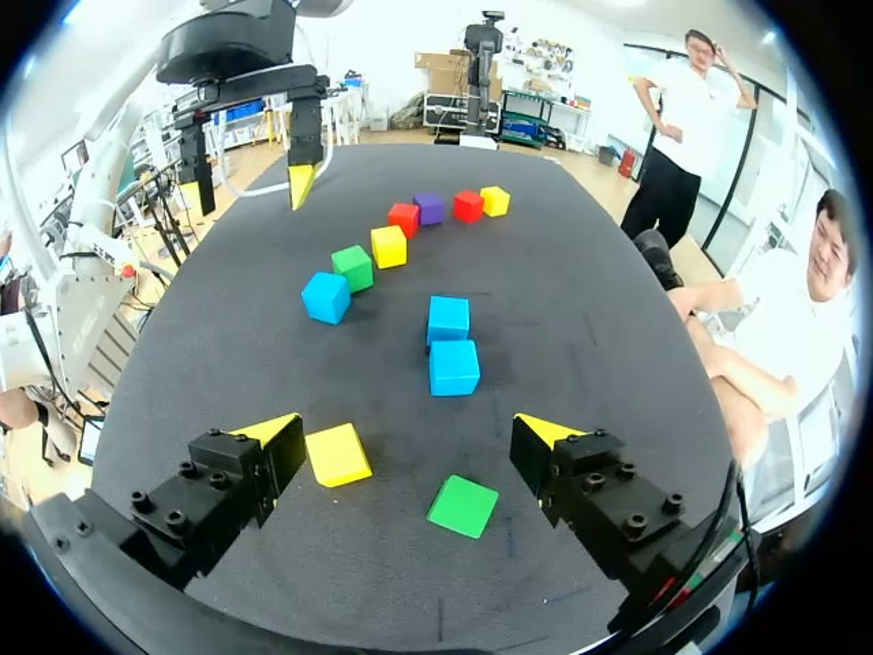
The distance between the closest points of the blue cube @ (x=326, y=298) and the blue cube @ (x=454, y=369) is 8.6 cm.
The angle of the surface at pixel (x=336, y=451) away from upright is 89 deg.
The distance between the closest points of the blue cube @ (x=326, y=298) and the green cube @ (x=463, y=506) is 15.3 cm.
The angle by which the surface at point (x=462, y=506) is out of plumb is 90 deg.
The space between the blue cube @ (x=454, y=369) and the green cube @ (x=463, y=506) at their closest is 6.4 cm.
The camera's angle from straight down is 38 deg.
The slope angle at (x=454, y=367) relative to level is 3 deg.
